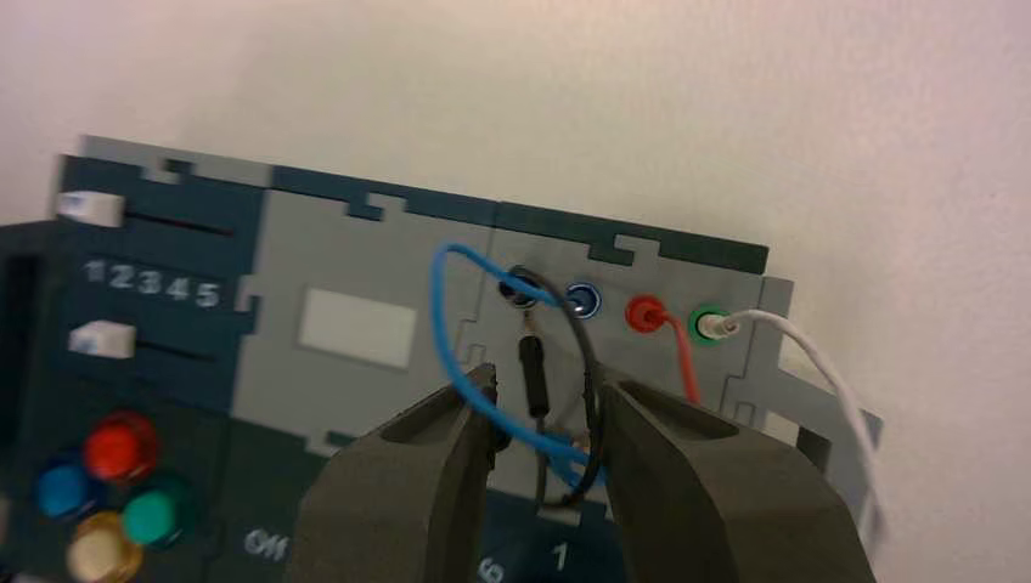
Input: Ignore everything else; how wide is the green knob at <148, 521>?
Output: Roughly 2.3 centimetres.
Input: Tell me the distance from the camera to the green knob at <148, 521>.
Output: Roughly 21.9 centimetres.
